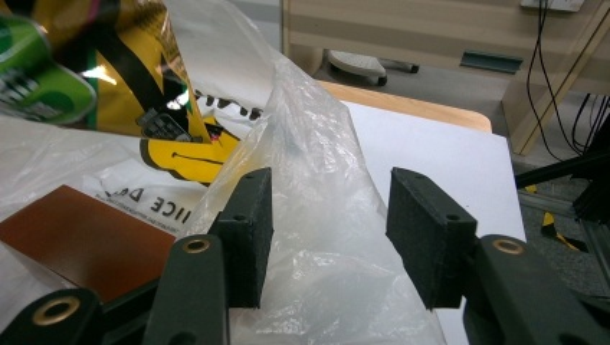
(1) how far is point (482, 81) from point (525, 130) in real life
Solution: That's roughly 754 millimeters.
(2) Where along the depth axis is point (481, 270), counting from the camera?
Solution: Its depth is about 64 millimeters.
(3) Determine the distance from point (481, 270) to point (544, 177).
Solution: ~1324 millimeters
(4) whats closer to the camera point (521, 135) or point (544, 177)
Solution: Point (544, 177) is in front.
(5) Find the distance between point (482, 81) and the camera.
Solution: That's 1989 millimeters.
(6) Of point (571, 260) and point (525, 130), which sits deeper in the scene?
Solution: I'd go with point (525, 130).
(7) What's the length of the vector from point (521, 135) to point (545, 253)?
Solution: Around 580 millimeters.
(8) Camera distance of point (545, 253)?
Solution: It's roughly 1032 millimeters from the lens.
